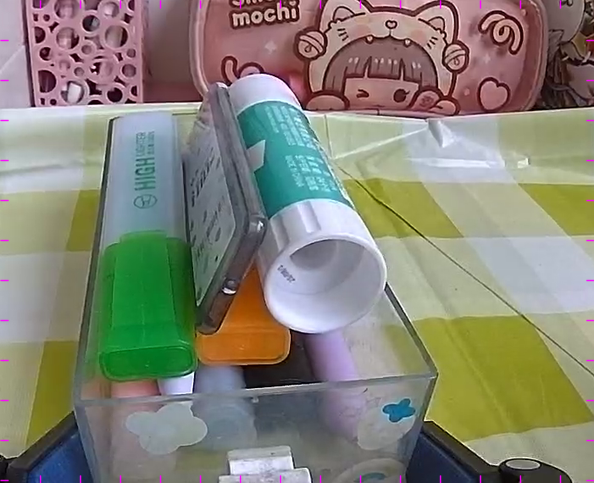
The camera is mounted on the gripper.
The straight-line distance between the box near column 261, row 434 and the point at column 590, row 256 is 7.9 inches.
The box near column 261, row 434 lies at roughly 4.8 inches from the camera.
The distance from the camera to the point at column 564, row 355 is 7.9 inches.
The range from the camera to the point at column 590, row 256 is 10.4 inches.
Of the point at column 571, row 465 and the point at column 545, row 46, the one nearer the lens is the point at column 571, row 465.
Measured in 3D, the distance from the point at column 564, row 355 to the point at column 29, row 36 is 12.6 inches.
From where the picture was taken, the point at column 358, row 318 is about 5.9 inches away.
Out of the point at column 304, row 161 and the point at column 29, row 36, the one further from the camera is the point at column 29, row 36.
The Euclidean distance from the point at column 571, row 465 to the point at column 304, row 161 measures 4.4 inches.
